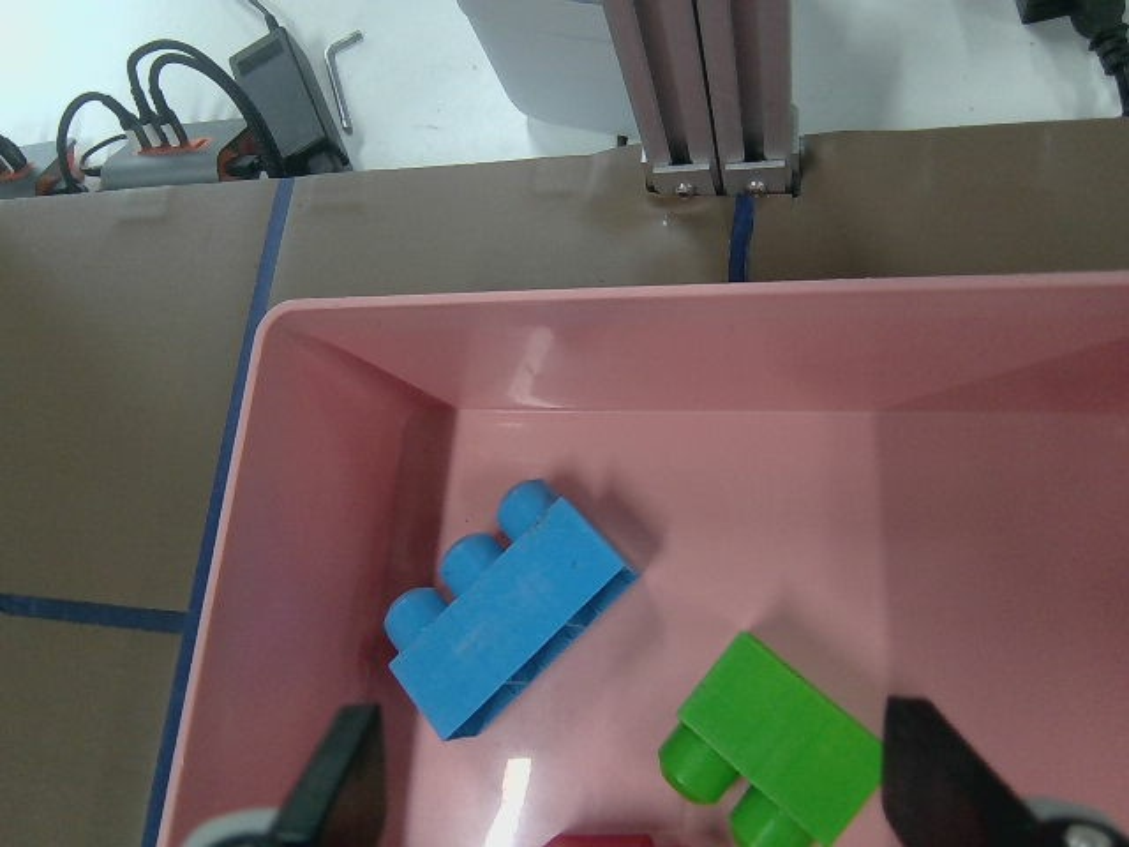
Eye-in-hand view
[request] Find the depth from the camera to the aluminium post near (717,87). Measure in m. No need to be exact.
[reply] Roughly 0.31 m from the viewpoint.
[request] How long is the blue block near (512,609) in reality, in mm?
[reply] About 95 mm.
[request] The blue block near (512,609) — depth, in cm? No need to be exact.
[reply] Close to 31 cm.
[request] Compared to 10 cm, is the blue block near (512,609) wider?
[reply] No
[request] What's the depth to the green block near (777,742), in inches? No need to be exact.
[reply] It's 11 in away.
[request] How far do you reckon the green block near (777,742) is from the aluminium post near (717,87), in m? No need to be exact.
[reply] Just about 0.23 m.
